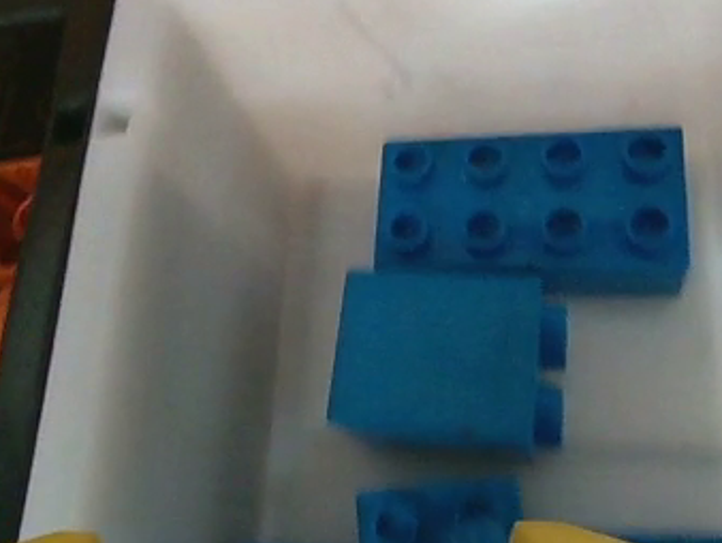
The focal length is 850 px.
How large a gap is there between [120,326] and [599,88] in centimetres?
10.3

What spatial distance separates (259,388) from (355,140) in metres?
0.061

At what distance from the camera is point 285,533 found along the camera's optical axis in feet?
0.618

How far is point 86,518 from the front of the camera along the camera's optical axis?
12.2cm

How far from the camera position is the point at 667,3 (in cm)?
14.5

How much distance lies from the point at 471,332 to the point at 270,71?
0.065 m

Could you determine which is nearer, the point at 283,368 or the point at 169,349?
the point at 169,349

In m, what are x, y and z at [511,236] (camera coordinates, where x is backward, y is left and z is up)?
(-0.179, -0.031, 0.007)

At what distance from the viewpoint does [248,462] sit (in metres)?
0.183

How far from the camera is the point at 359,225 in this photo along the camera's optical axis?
209 millimetres

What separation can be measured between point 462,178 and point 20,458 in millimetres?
107

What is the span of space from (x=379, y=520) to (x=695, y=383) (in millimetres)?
73

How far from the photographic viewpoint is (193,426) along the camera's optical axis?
15.7cm

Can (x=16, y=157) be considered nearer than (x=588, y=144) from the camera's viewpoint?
No

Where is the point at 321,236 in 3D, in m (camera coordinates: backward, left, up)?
(-0.210, 0.010, 0.009)

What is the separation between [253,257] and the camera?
0.188 meters

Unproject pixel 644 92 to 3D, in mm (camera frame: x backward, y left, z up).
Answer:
(-171, -55, 35)

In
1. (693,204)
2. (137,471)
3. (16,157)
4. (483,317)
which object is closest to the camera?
(137,471)

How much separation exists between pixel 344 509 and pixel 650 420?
67mm

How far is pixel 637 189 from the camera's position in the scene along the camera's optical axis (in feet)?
0.579

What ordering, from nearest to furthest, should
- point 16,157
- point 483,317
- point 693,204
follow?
1. point 483,317
2. point 693,204
3. point 16,157

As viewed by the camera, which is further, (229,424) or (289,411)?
(289,411)

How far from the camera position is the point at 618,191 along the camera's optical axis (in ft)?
0.581
